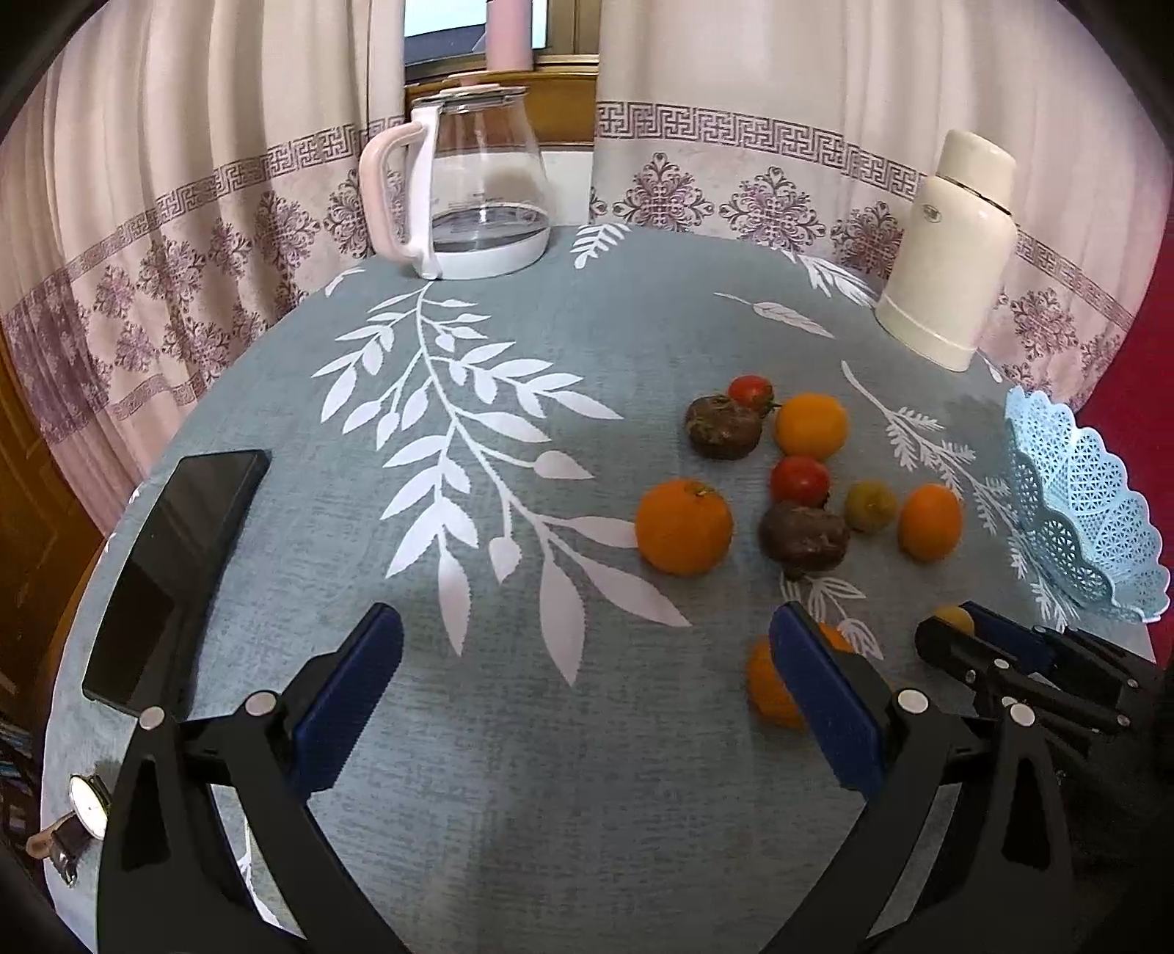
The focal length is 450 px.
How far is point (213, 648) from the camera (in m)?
0.137
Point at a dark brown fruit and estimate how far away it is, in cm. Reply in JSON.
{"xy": [723, 428], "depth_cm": 22.2}
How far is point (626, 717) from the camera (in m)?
0.141
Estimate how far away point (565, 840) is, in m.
0.109
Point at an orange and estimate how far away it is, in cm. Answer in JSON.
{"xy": [682, 518], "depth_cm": 16.9}
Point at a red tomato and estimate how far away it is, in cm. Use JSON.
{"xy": [797, 478], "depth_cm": 19.7}
